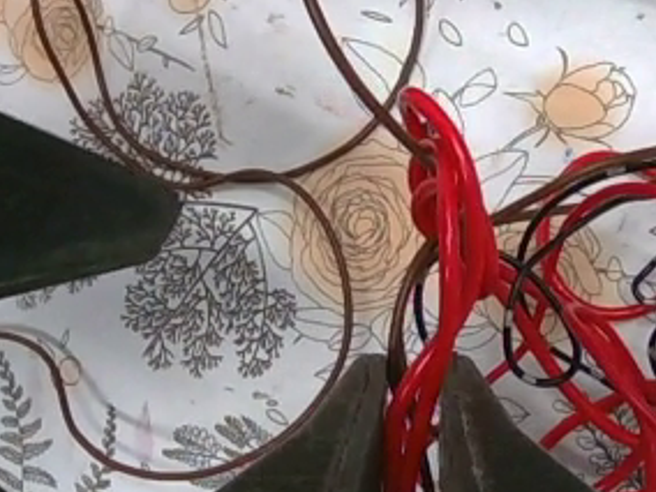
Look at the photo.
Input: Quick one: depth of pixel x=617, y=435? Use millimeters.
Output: 172mm
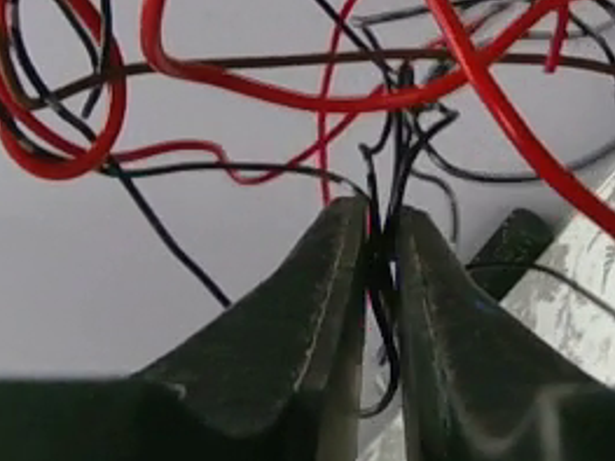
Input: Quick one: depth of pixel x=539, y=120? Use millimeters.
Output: 691mm
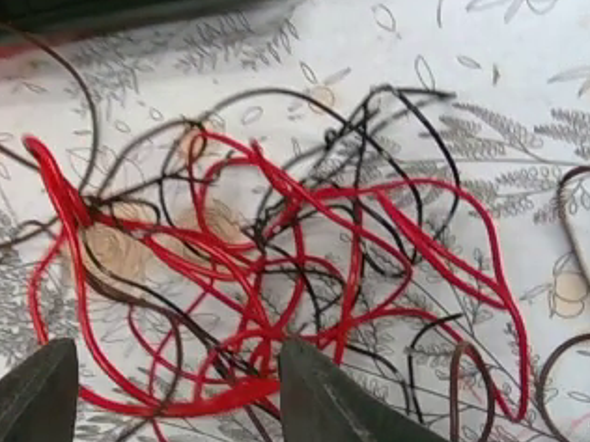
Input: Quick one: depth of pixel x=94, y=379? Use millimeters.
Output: 272mm
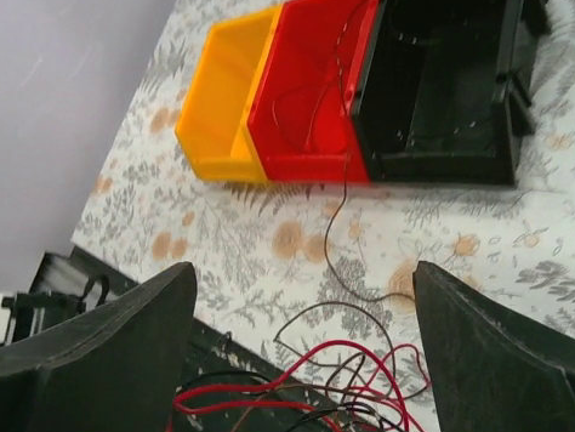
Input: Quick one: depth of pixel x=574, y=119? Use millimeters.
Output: 337mm
